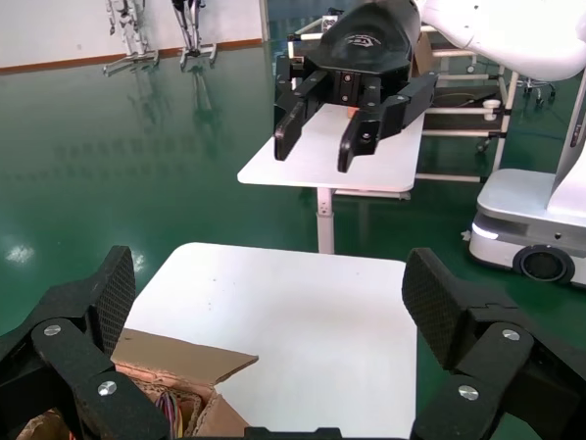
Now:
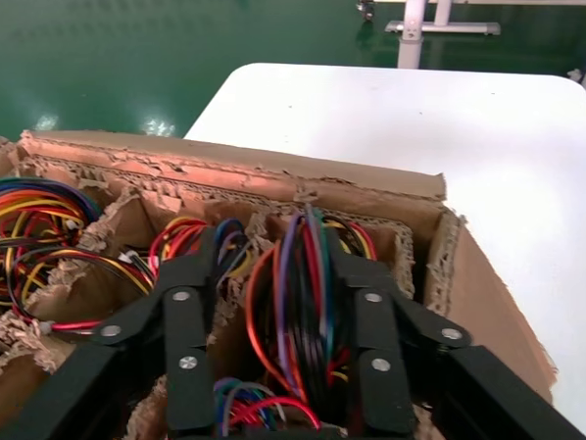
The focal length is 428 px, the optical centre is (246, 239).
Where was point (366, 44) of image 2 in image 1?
[308, 202]
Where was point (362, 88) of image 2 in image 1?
[269, 267]
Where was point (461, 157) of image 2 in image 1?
[331, 324]
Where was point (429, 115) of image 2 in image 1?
[314, 290]
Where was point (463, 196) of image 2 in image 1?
[328, 354]
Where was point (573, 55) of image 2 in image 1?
[467, 218]
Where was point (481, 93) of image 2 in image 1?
[352, 274]
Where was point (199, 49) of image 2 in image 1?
[166, 199]
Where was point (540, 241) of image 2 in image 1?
[375, 390]
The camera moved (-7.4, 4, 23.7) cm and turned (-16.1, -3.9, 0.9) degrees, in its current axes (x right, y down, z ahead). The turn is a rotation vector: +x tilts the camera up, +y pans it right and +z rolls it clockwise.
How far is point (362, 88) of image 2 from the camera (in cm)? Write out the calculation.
In image 1: (269, 267)
Lens distortion: small
With the camera's turn undone = (269, 267) rotated by (16.1, 3.9, -0.9) degrees = (299, 144)
Parallax in x = 299 - 362 = -63 px
Pixels from centre = 299 - 246 = 53 px
Depth = (focal length · move right - pixels from centre · move ahead) / parallax = (428 · (-7.4) - 53 · 23.7) / (-63) = (-3167.2 - 1256.1) / (-63) = -4423.3 / (-63) = 70.2 cm
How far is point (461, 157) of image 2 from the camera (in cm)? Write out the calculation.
In image 1: (331, 324)
Lens distortion: small
With the camera's turn undone = (331, 324) rotated by (16.1, 3.9, -0.9) degrees = (361, 201)
Parallax in x = 361 - 461 = -100 px
Pixels from centre = 361 - 246 = 115 px
Depth = (focal length · move right - pixels from centre · move ahead) / parallax = (428 · (-7.4) - 115 · 23.7) / (-100) = (-3167.2 - 2725.5) / (-100) = -5892.7 / (-100) = 58.9 cm
